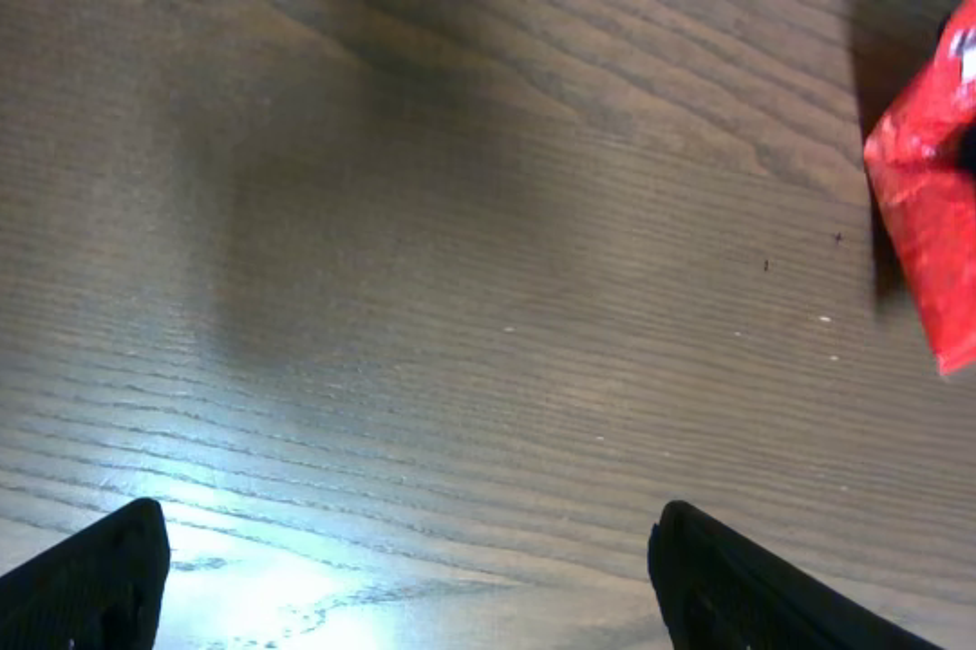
how much do i slide the jaws over and up or down so they're lined up on the red snack packet @ (926,190)
(in millimeters) Answer: 211 millimeters right, 18 millimeters up
How much further along its pointing direction must the tool tip go to reach the level of the red snack packet @ (926,190) (millimeters)? Answer: 164 millimeters
